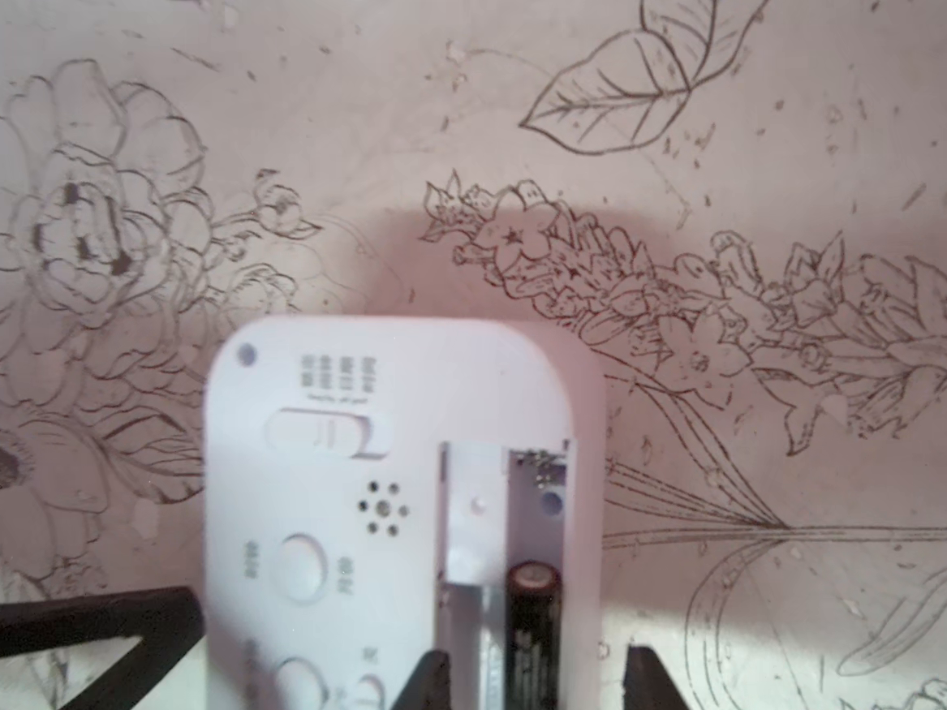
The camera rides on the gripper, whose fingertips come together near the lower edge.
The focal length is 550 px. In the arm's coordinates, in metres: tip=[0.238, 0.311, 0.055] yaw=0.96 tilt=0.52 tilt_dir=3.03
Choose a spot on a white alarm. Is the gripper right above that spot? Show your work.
White alarm: pixel (318, 500)
Going straight down, the gripper lands at: (541, 680)
Offset right in the image ≈ -0.043 m
Offset up in the image ≈ 0.028 m
Image right, in the arm's axes = (cos(yaw), sin(yaw)) = (cos(0.96), sin(0.96)) = (0.574, 0.819)
Image up, in the arm's axes = (-sin(yaw), cos(yaw)) = (-0.819, 0.574)
Move = offset right × image right + offset up × image up = -0.043 × (0.574, 0.819) + 0.028 × (-0.819, 0.574) = (-0.048, -0.019) m
Target = tip + move = (0.238, 0.311) + (-0.048, -0.019) = (0.190, 0.292) m
Distance to move = √((-0.048)² + (-0.019)²) = 0.052 m
Lined up (within 0.02 m)? 0.052 ≥ 0.02, so no
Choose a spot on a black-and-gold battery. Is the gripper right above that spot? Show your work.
Black-and-gold battery: pixel (532, 671)
Going straight down, the gripper lands at: (541, 680)
Offset right in the image ≈ -0.002 m
Offset up in the image ≈ 0.001 m
Image right, in the arm's axes = (cos(yaw), sin(yaw)) = (cos(0.96), sin(0.96)) = (0.574, 0.819)
Image up, in the arm's axes = (-sin(yaw), cos(yaw)) = (-0.819, 0.574)
Move = offset right × image right + offset up × image up = -0.002 × (0.574, 0.819) + 0.001 × (-0.819, 0.574) = (-0.002, -0.001) m
Target = tip + move = (0.238, 0.311) + (-0.002, -0.001) = (0.236, 0.310) m
Distance to move = √((-0.002)² + (-0.001)²) = 0.002 m
Lined up (within 0.02 m)? 0.002 < 0.02, so yes
